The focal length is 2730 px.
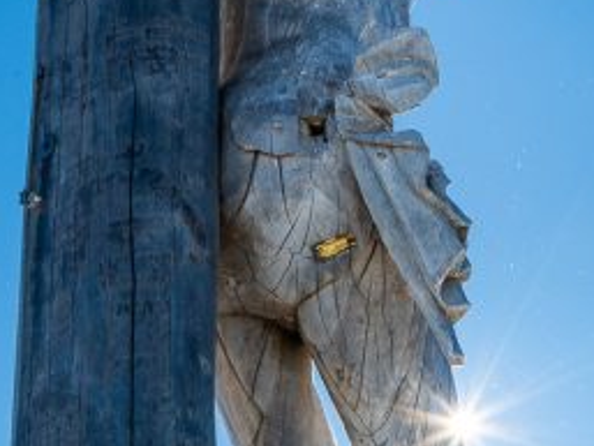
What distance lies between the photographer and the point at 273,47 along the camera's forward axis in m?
6.37

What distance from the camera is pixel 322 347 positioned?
6129mm

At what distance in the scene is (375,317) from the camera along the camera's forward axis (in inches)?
241

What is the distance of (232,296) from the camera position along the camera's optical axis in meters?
6.23

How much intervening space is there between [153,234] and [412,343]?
817 millimetres

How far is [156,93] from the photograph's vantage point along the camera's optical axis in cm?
575

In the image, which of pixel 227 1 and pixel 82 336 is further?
pixel 227 1

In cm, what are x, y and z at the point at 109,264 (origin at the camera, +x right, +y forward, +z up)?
(-37, 551, -8)

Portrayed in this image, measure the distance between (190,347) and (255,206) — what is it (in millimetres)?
671

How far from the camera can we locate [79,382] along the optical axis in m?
5.35

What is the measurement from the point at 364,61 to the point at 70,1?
69 cm

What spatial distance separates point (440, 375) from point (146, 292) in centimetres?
92

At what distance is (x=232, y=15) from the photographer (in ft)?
22.0

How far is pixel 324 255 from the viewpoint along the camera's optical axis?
6.11 m

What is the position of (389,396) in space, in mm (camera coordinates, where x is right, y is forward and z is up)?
(205, 6066, -384)

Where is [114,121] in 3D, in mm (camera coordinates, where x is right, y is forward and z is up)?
(-378, 5691, 211)

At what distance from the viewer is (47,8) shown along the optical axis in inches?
237

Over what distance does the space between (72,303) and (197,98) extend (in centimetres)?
60

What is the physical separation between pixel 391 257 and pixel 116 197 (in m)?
0.78
